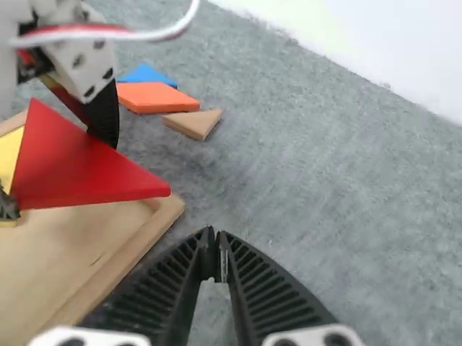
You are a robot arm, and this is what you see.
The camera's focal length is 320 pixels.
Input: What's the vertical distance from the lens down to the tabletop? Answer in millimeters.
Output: 173
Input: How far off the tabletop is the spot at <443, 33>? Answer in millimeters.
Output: 61
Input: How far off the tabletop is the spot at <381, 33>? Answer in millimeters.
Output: 38
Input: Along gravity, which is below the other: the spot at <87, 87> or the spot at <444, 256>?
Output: spot at <444, 256>
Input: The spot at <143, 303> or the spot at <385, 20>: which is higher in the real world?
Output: spot at <143, 303>
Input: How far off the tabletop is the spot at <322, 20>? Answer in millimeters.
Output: 24
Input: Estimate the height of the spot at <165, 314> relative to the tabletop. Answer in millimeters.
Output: 83
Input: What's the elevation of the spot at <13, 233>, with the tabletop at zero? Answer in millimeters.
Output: 0
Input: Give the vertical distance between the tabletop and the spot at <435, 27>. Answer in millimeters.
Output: 63
